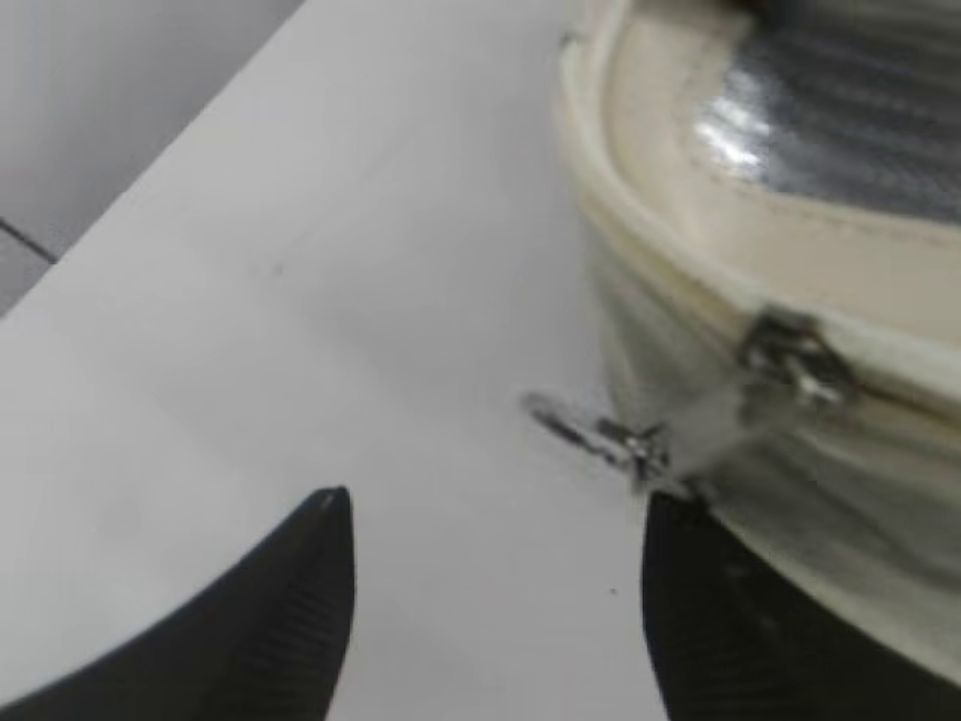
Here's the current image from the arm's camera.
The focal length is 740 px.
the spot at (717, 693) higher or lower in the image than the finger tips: Lower
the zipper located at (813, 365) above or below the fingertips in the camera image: Above
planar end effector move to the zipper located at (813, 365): Right 34 mm, up 43 mm
